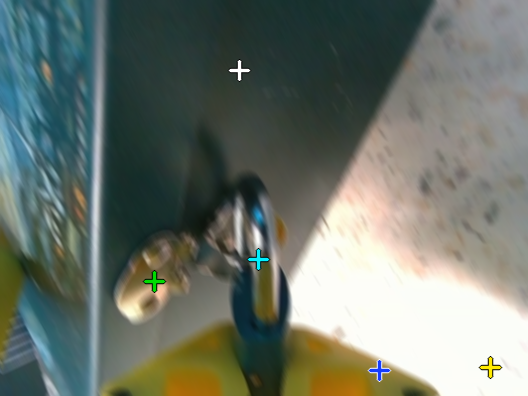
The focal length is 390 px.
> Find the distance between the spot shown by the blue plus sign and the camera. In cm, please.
6.9 cm
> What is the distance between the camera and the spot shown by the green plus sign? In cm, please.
8.8 cm
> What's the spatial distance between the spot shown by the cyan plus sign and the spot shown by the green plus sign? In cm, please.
2.8 cm
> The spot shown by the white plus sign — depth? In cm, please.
6.7 cm
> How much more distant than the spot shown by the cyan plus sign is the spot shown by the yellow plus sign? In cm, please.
2.1 cm
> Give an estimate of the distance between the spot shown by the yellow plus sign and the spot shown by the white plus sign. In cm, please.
9.4 cm
